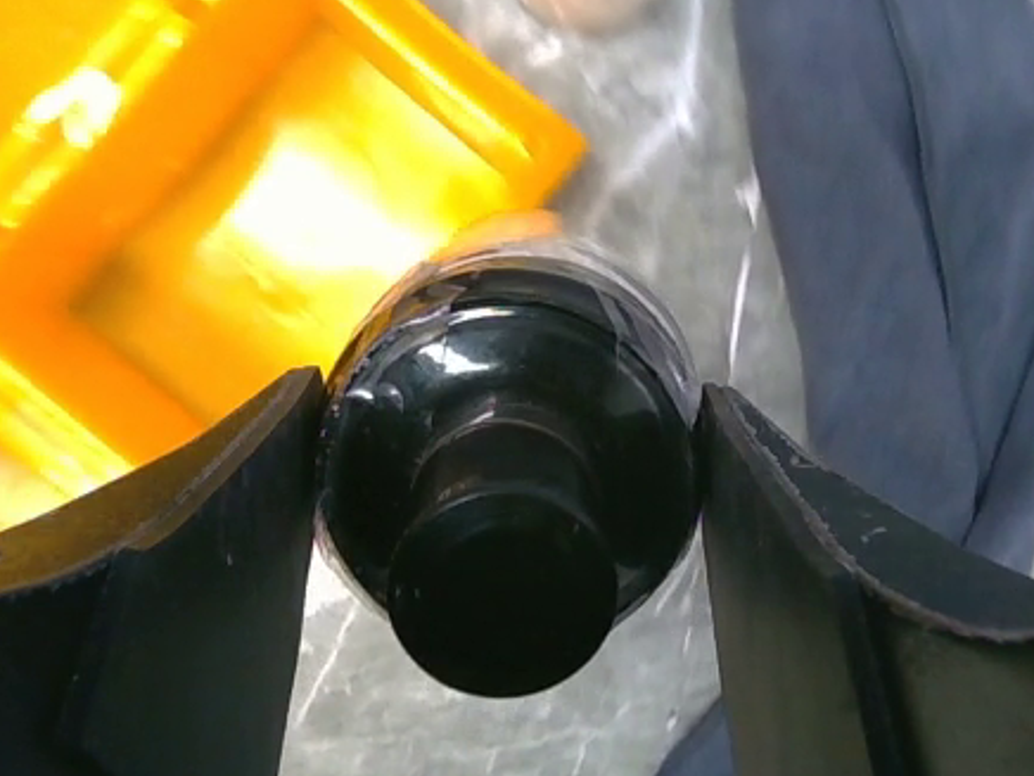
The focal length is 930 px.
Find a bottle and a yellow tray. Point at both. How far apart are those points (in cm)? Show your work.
Bottle: at (511, 485), depth ≈ 9.8 cm
Yellow tray: at (138, 129), depth ≈ 28.9 cm
Offset across the image ≈ 14.5 cm
Depth offset = 28.9 - 9.8 = 19.1 cm
Distance = sqrt(offset across the image^2 + depth offset^2) = sqrt(14.5^2 + 19.1^2) = 24.0 cm
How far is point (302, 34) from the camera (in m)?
0.345
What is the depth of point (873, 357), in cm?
34.9
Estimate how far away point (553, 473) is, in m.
0.104
